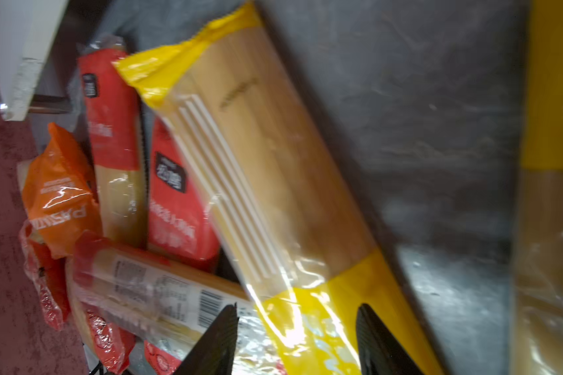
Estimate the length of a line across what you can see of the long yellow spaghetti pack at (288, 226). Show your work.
Actual size ~ 8.2 cm
Opposite edges: (228, 258), (351, 194)
Apparent size = sqrt((351 - 228)**2 + (258 - 194)**2) = 139 px
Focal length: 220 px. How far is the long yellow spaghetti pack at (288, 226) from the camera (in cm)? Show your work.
Distance from the camera = focal length * actual size / apparent size = 220 * 8.2 / 139 = 13.0 cm
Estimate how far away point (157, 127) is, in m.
0.181
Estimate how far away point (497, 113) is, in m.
0.091
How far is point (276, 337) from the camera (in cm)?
12.9
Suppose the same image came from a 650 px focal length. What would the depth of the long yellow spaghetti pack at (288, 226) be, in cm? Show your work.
Distance from the camera = focal length * actual size / apparent size = 650 * 8.2 / 139 = 38.3 cm
